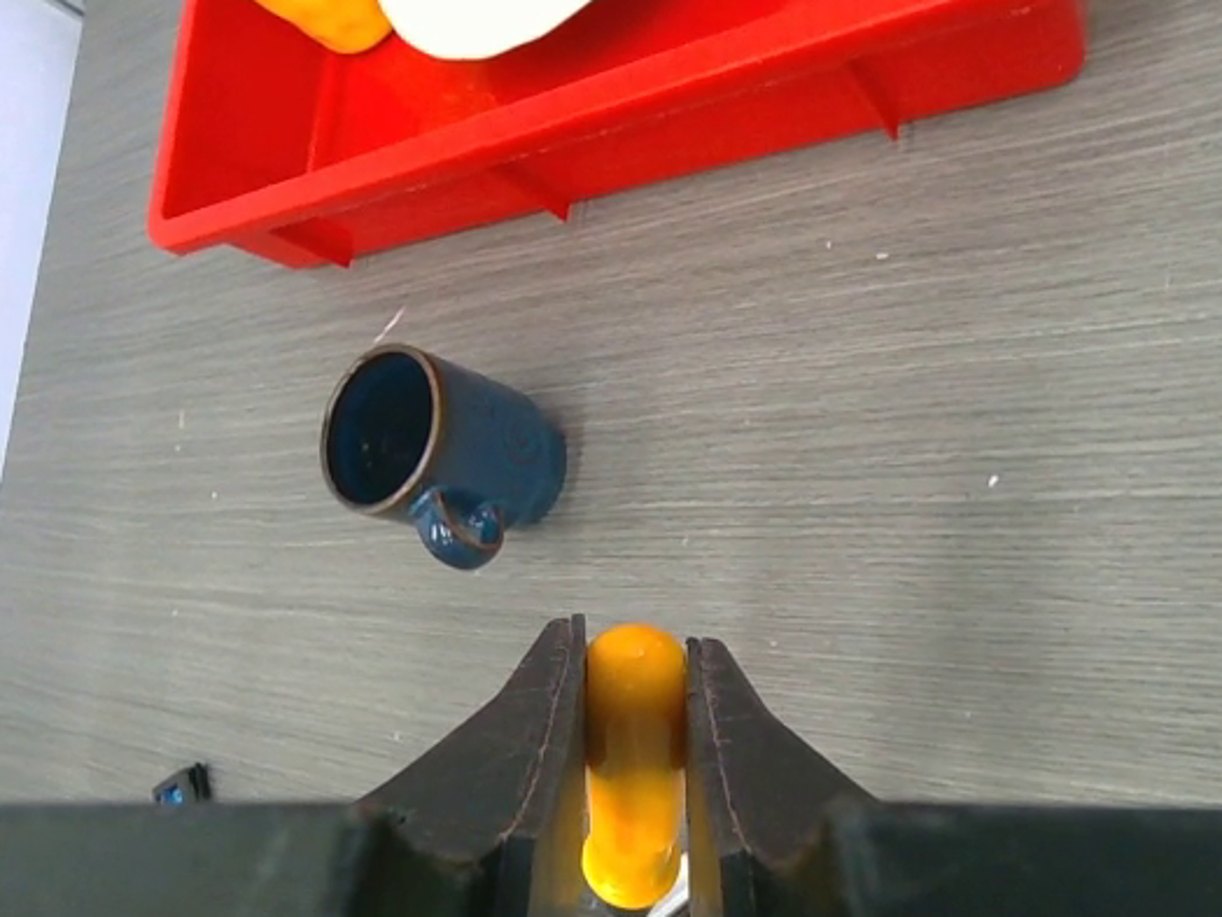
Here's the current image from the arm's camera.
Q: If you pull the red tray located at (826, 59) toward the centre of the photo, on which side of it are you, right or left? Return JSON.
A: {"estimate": "left"}
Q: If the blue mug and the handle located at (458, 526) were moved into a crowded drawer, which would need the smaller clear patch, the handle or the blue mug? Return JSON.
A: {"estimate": "the handle"}
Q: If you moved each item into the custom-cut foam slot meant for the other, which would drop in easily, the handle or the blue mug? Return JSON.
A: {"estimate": "the handle"}
